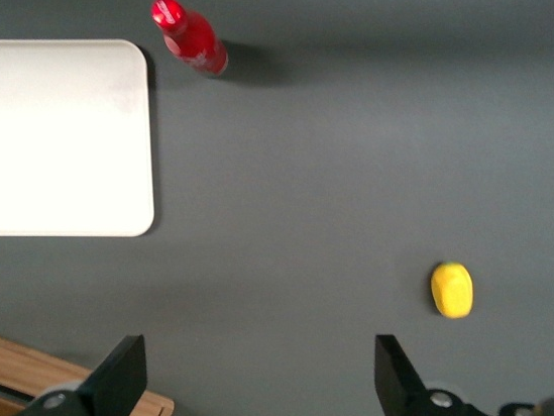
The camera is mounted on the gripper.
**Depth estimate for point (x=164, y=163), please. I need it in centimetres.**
That's 54.8 centimetres.

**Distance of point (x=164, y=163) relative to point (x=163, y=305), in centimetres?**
It's about 21.1 centimetres.

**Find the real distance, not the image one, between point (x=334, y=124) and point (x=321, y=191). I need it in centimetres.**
Looks like 9.4 centimetres.

